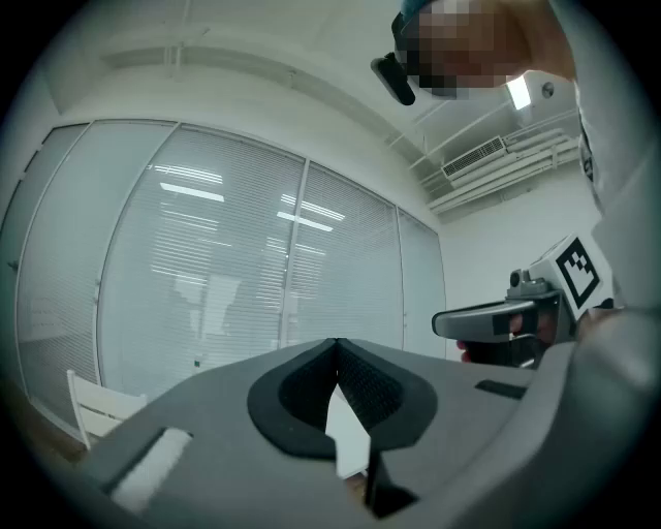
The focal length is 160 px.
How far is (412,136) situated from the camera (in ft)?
5.311

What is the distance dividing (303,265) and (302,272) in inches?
1.85

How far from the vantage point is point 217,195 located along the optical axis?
75.8cm

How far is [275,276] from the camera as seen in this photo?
867mm

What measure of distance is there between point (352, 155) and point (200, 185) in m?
1.432

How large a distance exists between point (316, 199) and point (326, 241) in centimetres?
33.3

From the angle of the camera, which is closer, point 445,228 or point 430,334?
point 430,334

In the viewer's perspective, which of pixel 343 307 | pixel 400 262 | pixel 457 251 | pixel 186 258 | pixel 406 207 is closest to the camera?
pixel 186 258

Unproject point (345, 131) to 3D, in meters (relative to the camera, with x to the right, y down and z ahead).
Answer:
(0.163, -1.564, 1.514)

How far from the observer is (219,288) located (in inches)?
27.47

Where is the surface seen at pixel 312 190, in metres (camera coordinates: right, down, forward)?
(-0.146, -0.558, 1.116)

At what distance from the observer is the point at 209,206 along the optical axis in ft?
2.381

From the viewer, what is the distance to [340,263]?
1.107 metres

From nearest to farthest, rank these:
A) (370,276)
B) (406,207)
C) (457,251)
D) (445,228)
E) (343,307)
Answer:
1. (343,307)
2. (370,276)
3. (406,207)
4. (457,251)
5. (445,228)

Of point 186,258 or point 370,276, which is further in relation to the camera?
point 370,276

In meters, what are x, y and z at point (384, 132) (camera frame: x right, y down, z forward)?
(0.745, -1.848, 1.749)

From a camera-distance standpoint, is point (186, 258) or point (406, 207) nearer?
point (186, 258)

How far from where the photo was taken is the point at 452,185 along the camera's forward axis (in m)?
1.714

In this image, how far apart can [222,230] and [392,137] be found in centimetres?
243.0

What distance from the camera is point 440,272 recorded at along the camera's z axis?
75.88 inches

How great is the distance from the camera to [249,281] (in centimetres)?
78.8

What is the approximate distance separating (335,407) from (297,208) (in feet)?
3.873

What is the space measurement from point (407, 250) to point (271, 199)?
1392mm
